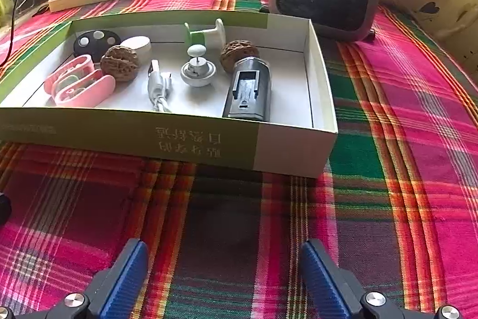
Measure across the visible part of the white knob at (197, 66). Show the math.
Physical span ~ 2.2 cm
Edge pixels: (186, 62), (216, 73)
Span in pixels = sqrt((216 - 186)**2 + (73 - 62)**2) = 32 px
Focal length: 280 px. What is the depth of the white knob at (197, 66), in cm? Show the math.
Distance from the camera = focal length * physical span / span in pixels = 280 * 2.2 / 32 = 19.2 cm
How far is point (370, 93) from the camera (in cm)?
19.9
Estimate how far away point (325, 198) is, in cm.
14.0
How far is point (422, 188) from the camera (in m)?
0.142
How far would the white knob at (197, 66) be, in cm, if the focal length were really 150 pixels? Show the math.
Distance from the camera = focal length * physical span / span in pixels = 150 * 2.2 / 32 = 10.3 cm
